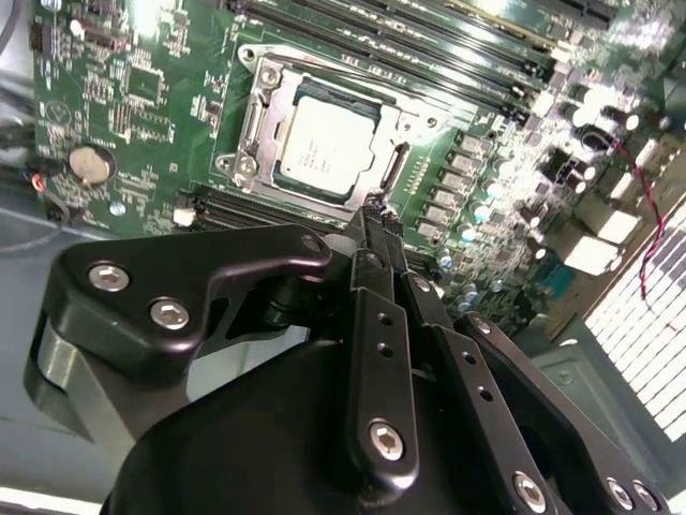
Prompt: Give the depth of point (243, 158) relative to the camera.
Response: 21.9 centimetres from the camera.

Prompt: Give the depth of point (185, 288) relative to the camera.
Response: 7.7 centimetres from the camera.

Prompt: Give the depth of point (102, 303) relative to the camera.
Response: 6.6 centimetres from the camera.

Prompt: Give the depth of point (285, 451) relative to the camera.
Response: 6.3 centimetres from the camera.

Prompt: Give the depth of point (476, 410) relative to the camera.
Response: 7.8 centimetres from the camera.

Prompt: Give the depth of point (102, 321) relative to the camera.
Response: 6.5 centimetres from the camera.

